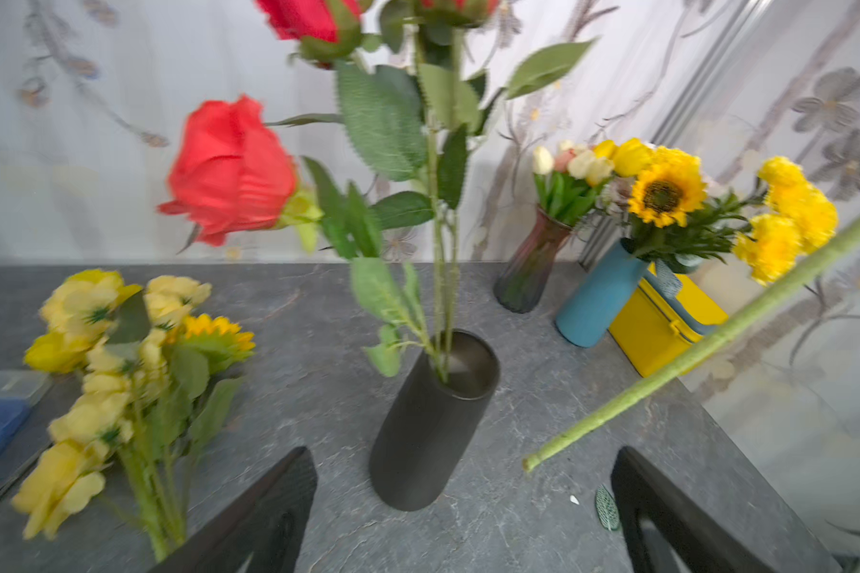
What's the fingertip-to-target distance if the target is the black vase @ (437, 411) (inches)? Round it. Reply in plain English.
=> Distance is 7 inches.
